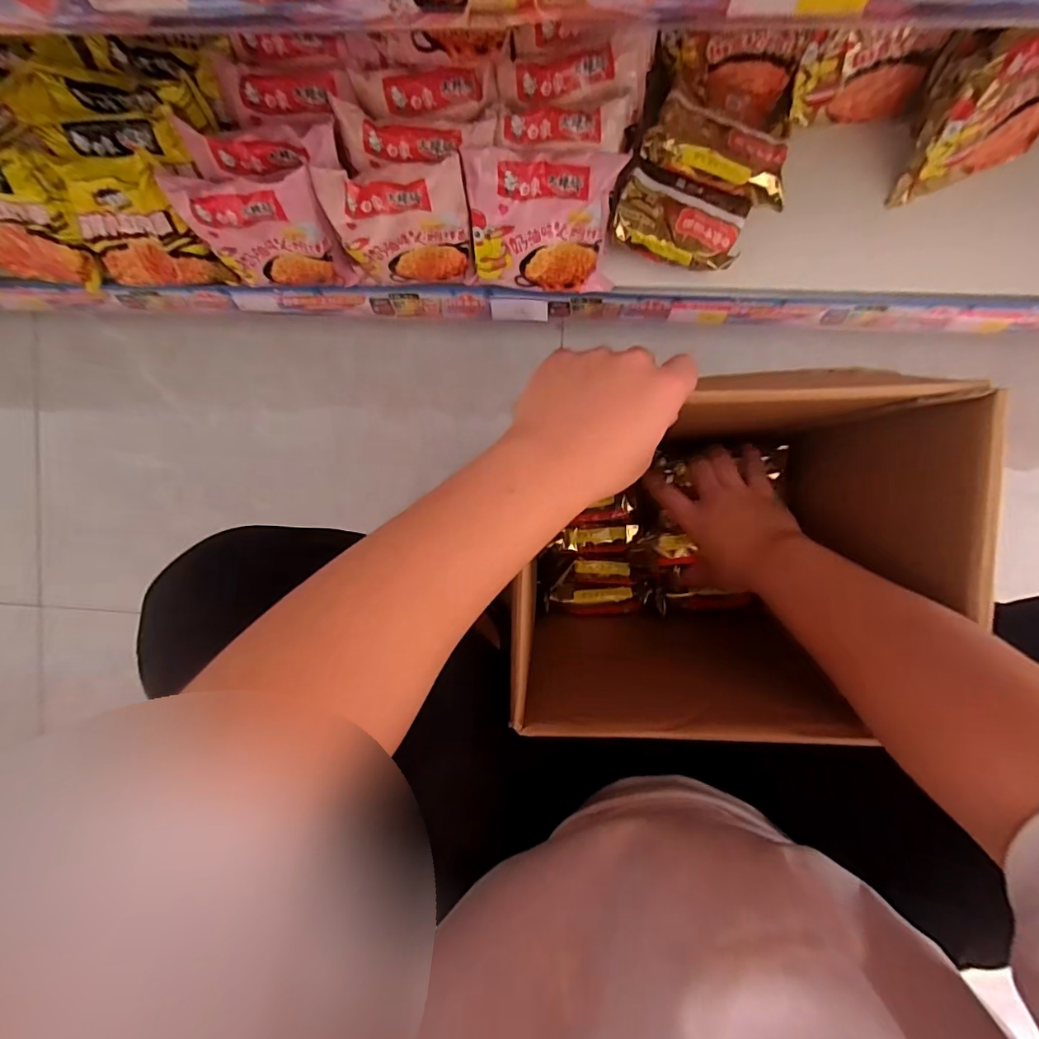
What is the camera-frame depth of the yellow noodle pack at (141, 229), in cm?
55.6
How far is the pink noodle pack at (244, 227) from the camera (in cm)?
54.1
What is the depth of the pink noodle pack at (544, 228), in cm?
53.9
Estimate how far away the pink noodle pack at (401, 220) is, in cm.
53.9
